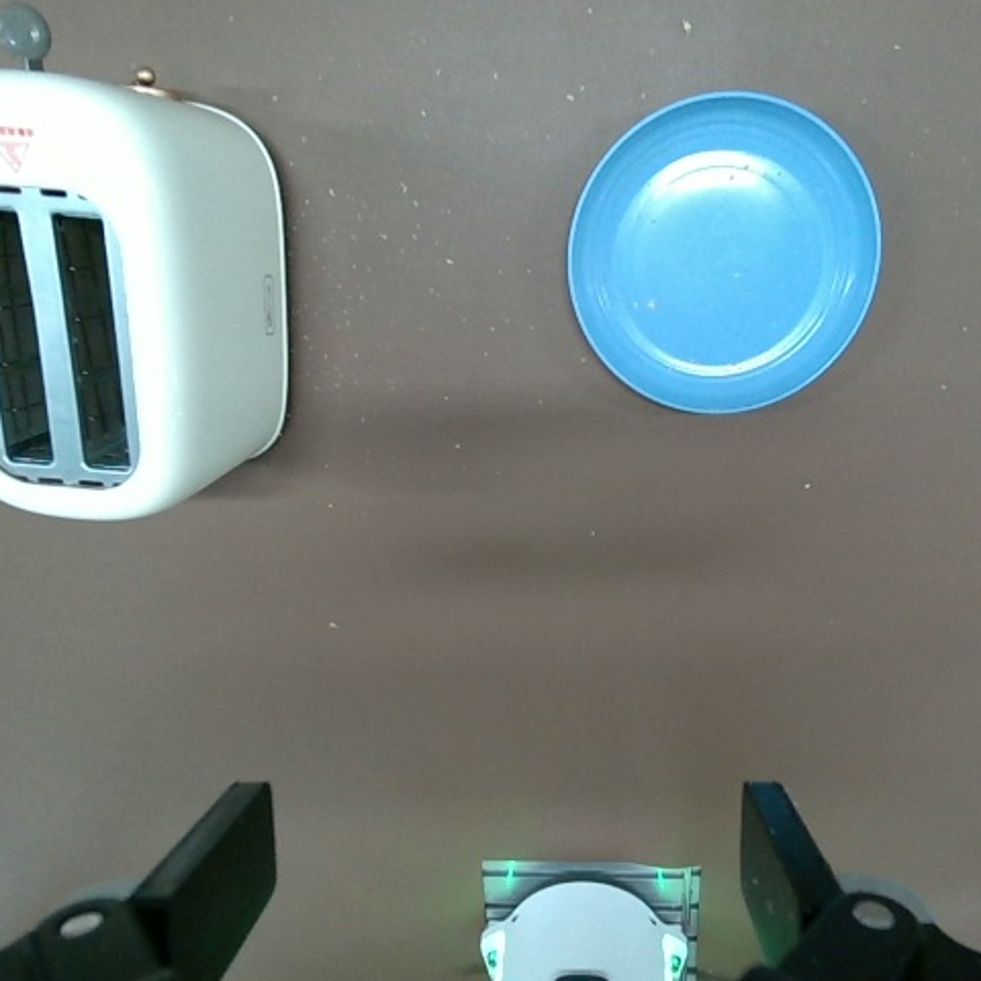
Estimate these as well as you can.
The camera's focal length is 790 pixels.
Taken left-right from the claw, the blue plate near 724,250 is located 117 mm right.
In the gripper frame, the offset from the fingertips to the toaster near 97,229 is 233 mm left, 181 mm up and 262 mm forward.
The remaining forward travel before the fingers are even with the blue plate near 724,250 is 374 mm.
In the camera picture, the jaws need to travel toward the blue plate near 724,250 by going up.
